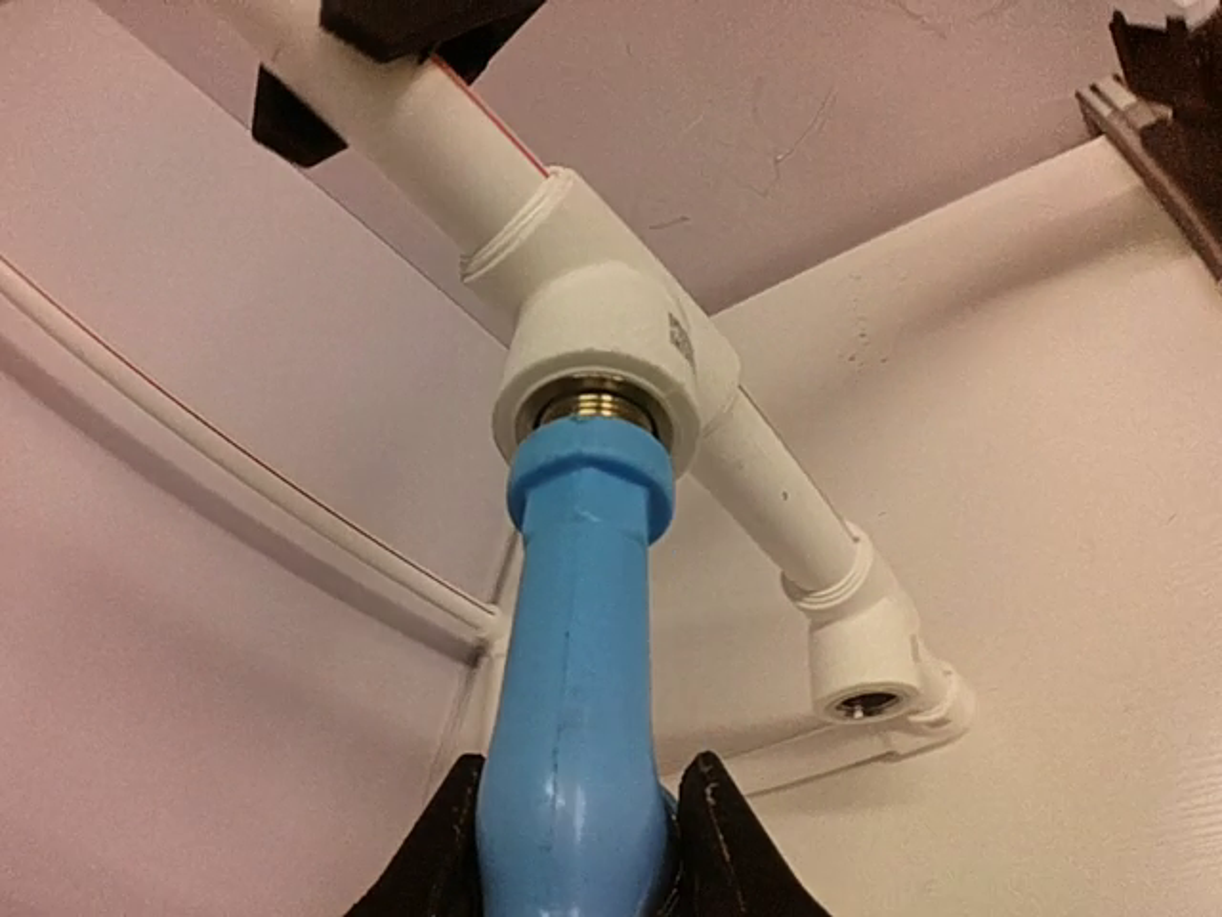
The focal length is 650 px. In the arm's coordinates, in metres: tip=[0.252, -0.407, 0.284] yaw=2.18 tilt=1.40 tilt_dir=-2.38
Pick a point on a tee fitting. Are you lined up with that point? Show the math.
Tee fitting: pixel (611, 363)
Spot straight below the gripper: (978, 896)
Error right in the picture ≈ 0.030 m (measured parallel to the ground, though from here the point appears left of the landing spot)
Error up in the picture ≈ 0.052 m
Picture right, in the arm's axes = (cos(yaw), sin(yaw)) = (cos(2.18), sin(2.18)) = (-0.572, 0.820)
Picture up, in the arm's axes = (-sin(yaw), cos(yaw)) = (-0.820, -0.572)
Move = error right × picture right + error up × picture up = 0.030 × (-0.572, 0.820) + 0.052 × (-0.820, -0.572) = (-0.060, -0.005) m
Target = tip + move = (0.252, -0.407) + (-0.060, -0.005) = (0.192, -0.412) m
Distance to move = √((-0.060)² + (-0.005)²) = 0.060 m
Lined up (within 0.02 m)? 0.060 ≥ 0.02, so no
